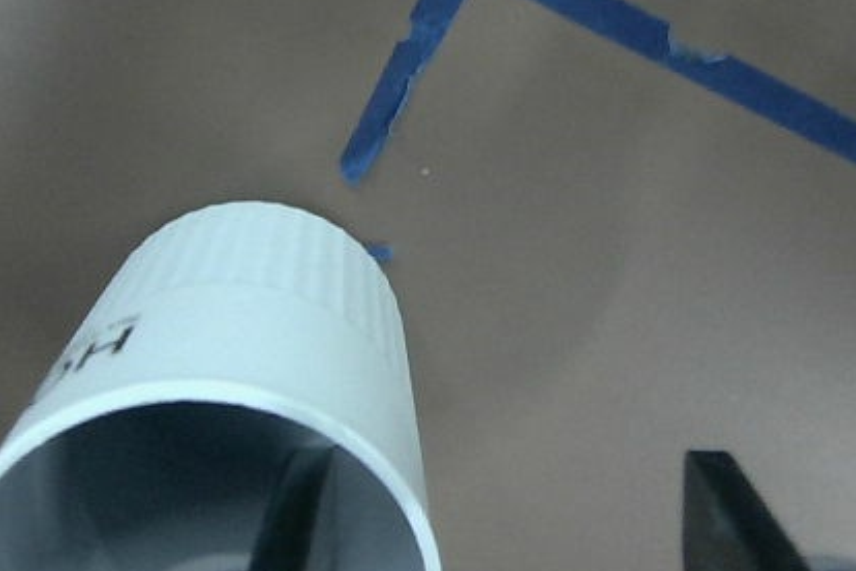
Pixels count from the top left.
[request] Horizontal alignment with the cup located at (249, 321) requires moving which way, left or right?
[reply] left
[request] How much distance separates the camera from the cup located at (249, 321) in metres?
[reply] 0.177 metres
